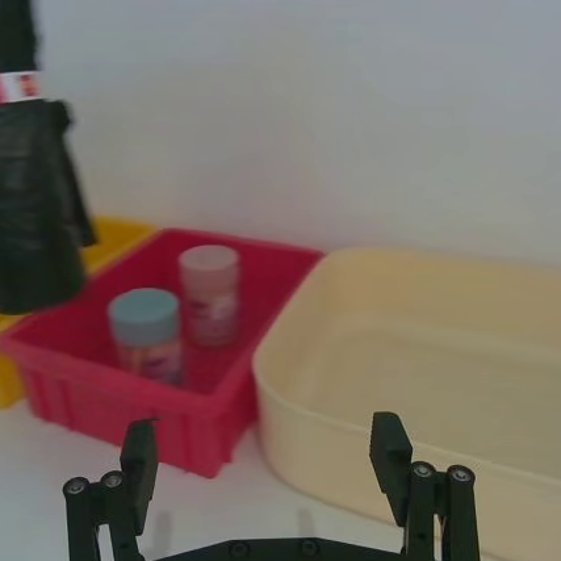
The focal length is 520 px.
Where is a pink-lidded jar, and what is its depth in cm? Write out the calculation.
Position in the image: (208, 266)
Edges: (209, 245), (209, 346)
Size in the image = 346 − 245 = 101 px
True size ≈ 9.1 cm
Distance = focal length × true size ÷ size in the image = 520 × 9.1 ÷ 101 = 46.9 cm
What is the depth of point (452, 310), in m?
0.46
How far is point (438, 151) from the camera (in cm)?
43.9
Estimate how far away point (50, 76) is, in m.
0.56
